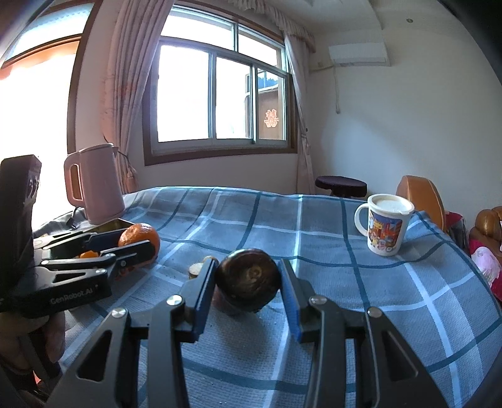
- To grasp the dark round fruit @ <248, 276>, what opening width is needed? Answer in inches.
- Roughly 1.4 inches
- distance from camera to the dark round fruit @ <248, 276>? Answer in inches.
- Roughly 4.2 inches
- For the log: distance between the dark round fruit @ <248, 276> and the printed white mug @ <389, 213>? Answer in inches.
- Roughly 11.3 inches
